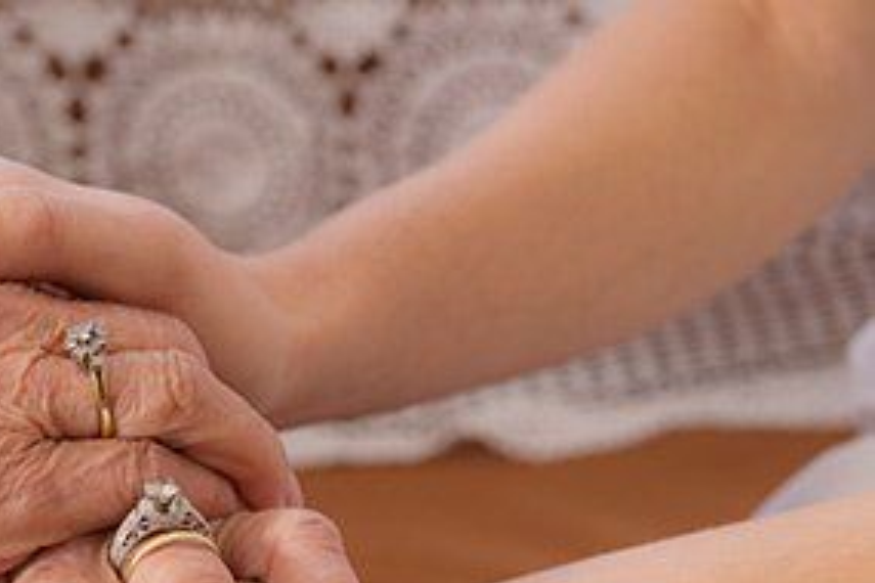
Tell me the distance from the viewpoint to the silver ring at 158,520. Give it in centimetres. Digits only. 56.9
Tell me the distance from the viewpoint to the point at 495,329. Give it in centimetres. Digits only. 69.9
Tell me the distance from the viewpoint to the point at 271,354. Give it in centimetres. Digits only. 65.2
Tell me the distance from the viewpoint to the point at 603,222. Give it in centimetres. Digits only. 69.7
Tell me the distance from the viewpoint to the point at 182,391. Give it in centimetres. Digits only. 58.7
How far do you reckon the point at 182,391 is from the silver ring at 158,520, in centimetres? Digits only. 3.1
